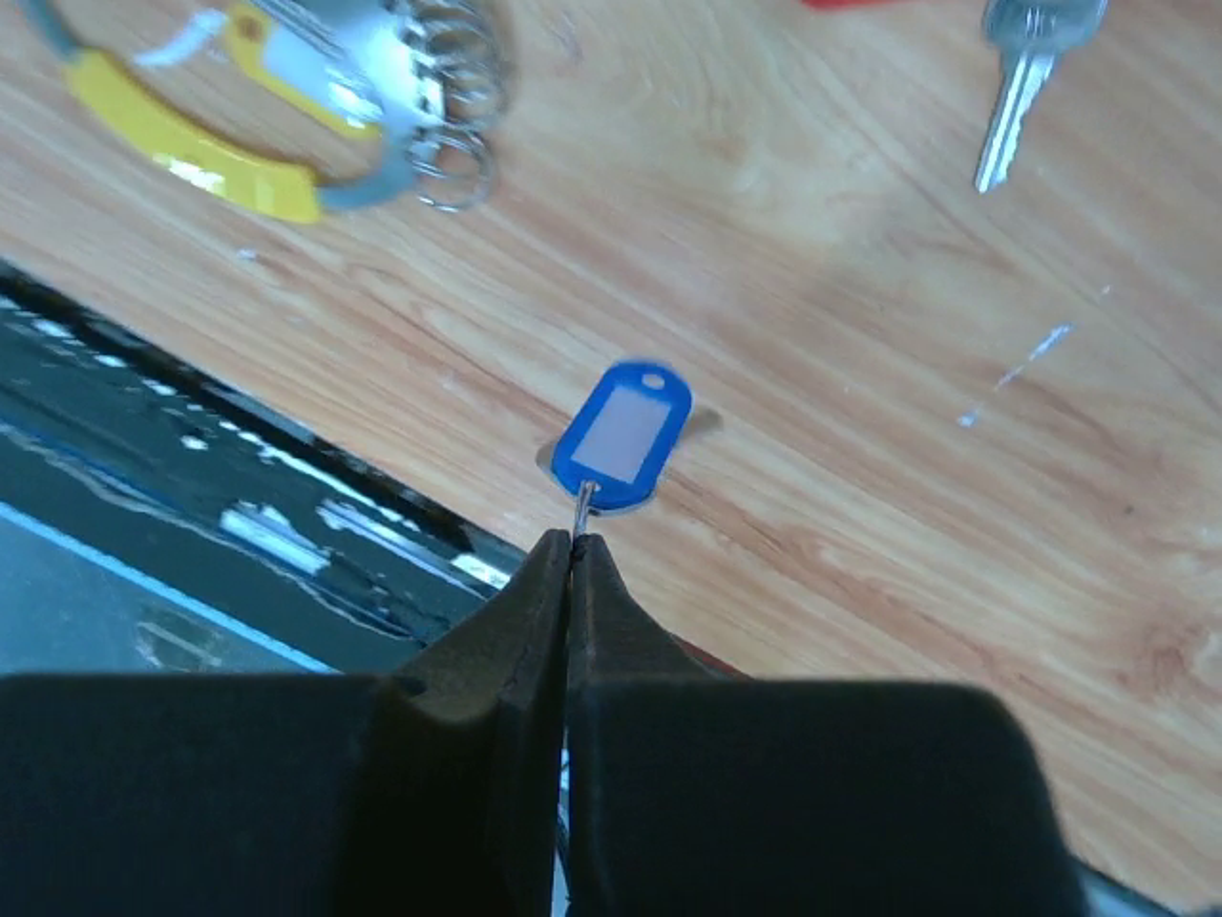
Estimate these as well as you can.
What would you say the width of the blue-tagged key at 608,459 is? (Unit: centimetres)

2.2 centimetres

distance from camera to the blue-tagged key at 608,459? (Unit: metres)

0.157 metres

